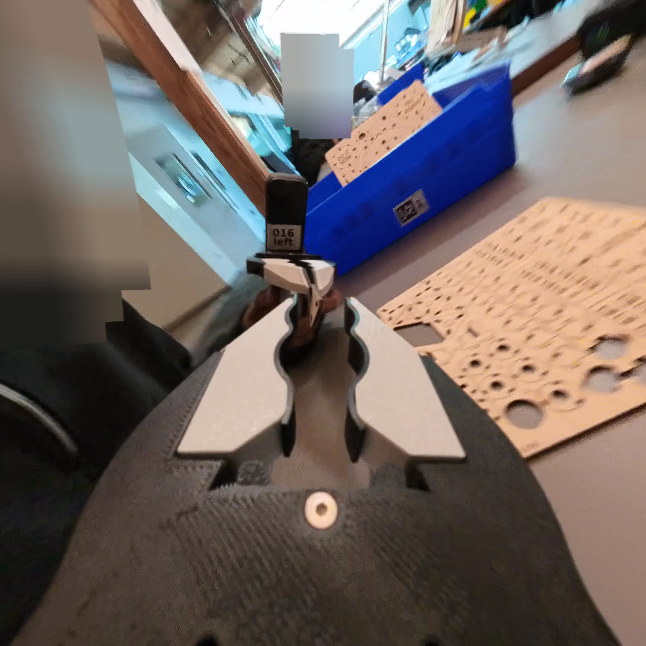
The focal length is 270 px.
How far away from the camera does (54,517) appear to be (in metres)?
0.162

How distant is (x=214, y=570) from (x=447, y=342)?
20.1cm

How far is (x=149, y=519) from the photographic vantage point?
5.2 cm

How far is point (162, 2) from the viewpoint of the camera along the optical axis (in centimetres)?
380.6

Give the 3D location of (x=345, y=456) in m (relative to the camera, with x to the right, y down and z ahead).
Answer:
(0.016, 0.095, 0.194)

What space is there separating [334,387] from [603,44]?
0.626m

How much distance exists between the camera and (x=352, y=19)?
4840mm

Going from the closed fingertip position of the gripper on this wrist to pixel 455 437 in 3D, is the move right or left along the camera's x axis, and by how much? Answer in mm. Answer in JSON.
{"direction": "right", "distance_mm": 33}

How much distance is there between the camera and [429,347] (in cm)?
21.4

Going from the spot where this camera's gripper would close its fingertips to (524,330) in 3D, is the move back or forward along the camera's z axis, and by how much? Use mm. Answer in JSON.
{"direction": "forward", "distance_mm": 26}

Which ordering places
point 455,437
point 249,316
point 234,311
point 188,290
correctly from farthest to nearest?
point 188,290 → point 234,311 → point 249,316 → point 455,437

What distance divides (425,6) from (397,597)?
22.533 ft

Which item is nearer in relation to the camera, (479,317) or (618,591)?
(618,591)

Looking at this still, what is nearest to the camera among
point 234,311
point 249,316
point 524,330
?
point 524,330

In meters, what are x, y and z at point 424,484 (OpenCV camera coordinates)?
(0.023, 0.036, 0.060)

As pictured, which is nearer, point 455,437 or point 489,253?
point 455,437

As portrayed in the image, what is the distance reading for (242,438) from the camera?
0.217ft

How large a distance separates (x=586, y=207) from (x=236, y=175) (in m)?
1.829

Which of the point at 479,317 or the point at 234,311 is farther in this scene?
the point at 234,311

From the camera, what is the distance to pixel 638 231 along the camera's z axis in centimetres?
17.8

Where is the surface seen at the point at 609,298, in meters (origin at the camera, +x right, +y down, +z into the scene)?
(0.170, -0.015, 0.161)

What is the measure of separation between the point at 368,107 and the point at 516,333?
1.921 meters

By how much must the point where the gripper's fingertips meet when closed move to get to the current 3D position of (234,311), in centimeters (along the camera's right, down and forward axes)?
(-106.2, -12.9, 309.4)

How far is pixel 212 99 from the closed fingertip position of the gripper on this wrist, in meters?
1.927

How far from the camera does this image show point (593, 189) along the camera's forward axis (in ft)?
0.755

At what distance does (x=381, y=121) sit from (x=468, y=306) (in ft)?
1.354

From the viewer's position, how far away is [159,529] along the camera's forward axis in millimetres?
47
